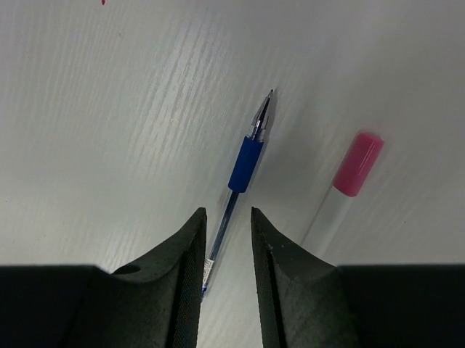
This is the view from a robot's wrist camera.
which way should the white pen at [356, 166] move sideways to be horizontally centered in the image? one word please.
left
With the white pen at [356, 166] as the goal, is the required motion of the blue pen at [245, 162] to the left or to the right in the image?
right
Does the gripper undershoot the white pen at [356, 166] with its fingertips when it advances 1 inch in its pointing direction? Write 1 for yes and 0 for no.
0
